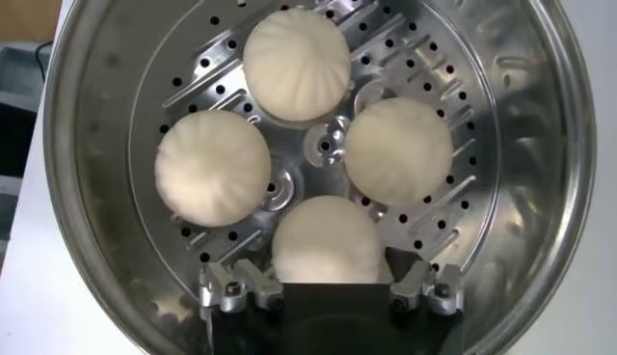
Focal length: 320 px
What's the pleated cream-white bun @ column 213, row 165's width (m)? 0.072 m
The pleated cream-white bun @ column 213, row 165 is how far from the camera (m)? 0.193 m
